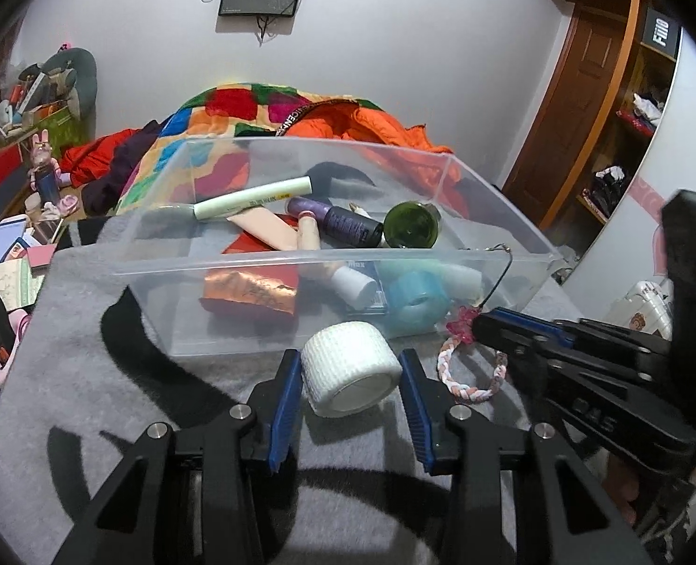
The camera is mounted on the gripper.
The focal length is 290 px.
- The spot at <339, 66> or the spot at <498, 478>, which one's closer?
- the spot at <498, 478>
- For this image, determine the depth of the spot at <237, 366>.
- 0.15 metres
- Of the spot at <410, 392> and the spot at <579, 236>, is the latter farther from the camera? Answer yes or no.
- yes
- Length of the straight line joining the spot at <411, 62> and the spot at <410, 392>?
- 1.93 metres
